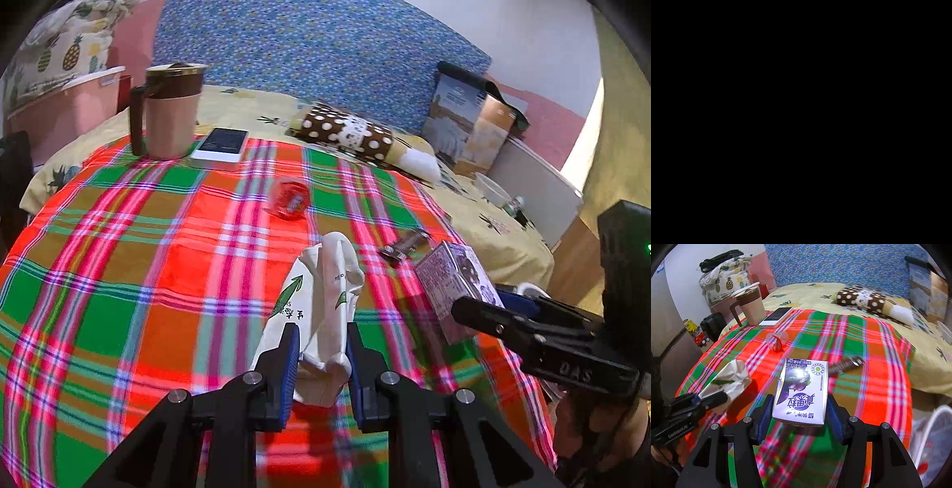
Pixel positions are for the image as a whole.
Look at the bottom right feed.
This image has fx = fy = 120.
> Give an estimate of the distance between the flat brown foil wrapper seen at (846, 364) and the small purple milk carton seen at (801, 392). Answer in cm.
Somewhere around 12.9 centimetres.
> For a two-finger grasp, how wide is the small purple milk carton seen at (801, 392) in cm?
I'd put it at 5.1 centimetres.
> How far away does the flat brown foil wrapper seen at (846, 364) sit from the point where this was shot in cm?
Depth: 20.1 centimetres.
